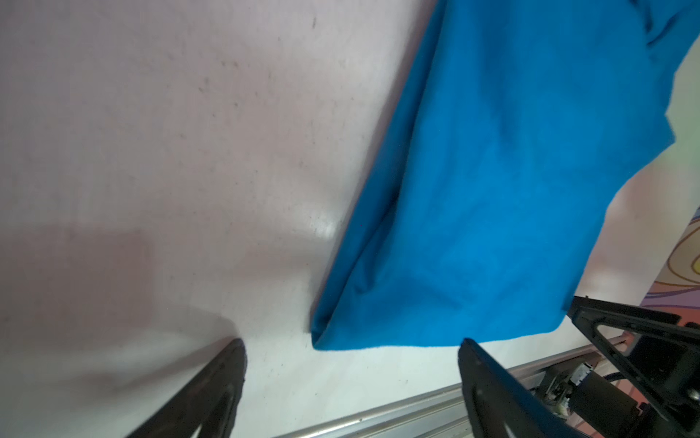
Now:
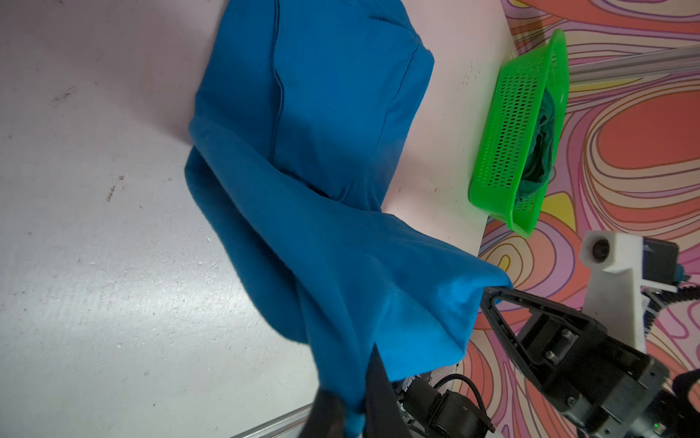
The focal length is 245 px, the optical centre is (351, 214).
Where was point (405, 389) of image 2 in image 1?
[576, 382]
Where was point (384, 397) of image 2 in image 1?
on the gripper
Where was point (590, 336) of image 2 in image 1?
moved
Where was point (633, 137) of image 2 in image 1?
out of view
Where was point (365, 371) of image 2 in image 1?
on the gripper
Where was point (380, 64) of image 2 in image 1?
out of view
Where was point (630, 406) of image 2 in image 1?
out of view
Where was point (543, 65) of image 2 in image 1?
out of view
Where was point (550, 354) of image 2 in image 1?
moved
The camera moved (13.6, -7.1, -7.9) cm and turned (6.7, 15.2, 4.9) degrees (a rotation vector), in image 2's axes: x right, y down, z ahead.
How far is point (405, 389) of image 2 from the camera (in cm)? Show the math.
In image 1: (576, 382)
Lens distortion: small, but non-square pixels can throw off triangulation
Depth by eye: about 47.8 cm
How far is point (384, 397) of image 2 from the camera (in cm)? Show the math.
In image 1: it moves with the camera, so can't triangulate
Depth by eye: about 6.6 cm
